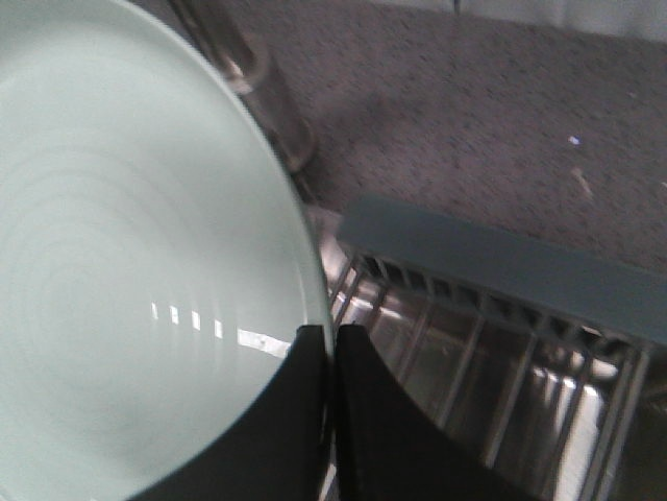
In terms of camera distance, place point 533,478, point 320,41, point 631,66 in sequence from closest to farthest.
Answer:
point 533,478 → point 631,66 → point 320,41

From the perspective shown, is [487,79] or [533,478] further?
[487,79]

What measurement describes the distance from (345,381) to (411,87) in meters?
0.307

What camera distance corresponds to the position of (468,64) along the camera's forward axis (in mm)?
361

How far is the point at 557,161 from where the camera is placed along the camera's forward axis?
31.5cm

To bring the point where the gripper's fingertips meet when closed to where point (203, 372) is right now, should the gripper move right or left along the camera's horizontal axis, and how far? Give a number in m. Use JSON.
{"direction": "left", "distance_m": 0.037}

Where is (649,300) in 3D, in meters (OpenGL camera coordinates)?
(0.163, -0.035, -0.269)

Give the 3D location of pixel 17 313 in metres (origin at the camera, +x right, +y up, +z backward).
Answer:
(-0.101, -0.026, -0.166)

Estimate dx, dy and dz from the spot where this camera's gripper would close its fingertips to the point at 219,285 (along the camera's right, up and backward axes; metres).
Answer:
(-0.032, 0.016, -0.022)

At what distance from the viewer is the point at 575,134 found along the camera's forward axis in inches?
12.59

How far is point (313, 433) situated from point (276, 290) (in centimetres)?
6.4

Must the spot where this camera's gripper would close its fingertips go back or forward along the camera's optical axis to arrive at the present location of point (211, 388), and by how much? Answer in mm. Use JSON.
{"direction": "forward", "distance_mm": 25}

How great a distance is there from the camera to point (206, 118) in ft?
0.438

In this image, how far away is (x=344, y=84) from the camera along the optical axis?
0.378m

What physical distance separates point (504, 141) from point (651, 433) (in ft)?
0.605

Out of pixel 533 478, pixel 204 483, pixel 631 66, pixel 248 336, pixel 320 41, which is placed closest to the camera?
pixel 204 483

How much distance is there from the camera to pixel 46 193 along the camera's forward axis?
0.157 metres

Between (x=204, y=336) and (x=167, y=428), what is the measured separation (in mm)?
32

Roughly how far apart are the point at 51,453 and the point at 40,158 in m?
0.093

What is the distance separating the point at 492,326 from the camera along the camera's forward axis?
34.0cm

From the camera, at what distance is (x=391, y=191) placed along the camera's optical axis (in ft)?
1.099

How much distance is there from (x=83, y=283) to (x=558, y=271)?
0.776ft

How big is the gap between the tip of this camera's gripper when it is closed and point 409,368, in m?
0.238

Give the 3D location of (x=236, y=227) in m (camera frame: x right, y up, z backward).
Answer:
(-0.026, 0.002, -0.138)

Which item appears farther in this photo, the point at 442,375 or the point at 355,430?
the point at 442,375

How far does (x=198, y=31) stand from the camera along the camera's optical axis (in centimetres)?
24.6

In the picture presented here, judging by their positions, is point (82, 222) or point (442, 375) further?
point (442, 375)
